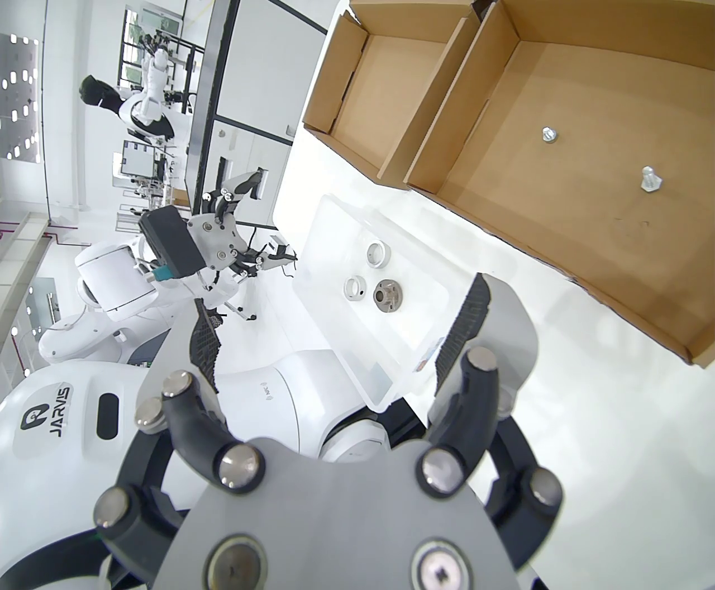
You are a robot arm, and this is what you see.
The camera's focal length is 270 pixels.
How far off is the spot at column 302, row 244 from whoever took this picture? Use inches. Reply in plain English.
The camera sees the spot at column 302, row 244 at a depth of 28.0 inches.
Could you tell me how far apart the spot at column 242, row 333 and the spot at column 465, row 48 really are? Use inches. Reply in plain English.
The spot at column 465, row 48 lies at a distance from the spot at column 242, row 333 of about 147.8 inches.
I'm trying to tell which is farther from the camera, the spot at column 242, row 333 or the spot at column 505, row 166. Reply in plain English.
Of the pair the spot at column 242, row 333 and the spot at column 505, row 166, the one farther out is the spot at column 242, row 333.
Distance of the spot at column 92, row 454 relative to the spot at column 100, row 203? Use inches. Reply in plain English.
The spot at column 92, row 454 lies at a distance from the spot at column 100, row 203 of about 267.0 inches.
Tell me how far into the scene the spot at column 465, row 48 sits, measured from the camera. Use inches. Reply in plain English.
The distance from the camera to the spot at column 465, row 48 comes out to 11.8 inches.
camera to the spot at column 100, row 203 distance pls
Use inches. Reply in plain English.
The scene depth at the spot at column 100, row 203 is 200.5 inches.
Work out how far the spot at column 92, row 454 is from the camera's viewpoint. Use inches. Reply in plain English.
Measured from the camera, the spot at column 92, row 454 is 11.4 inches away.
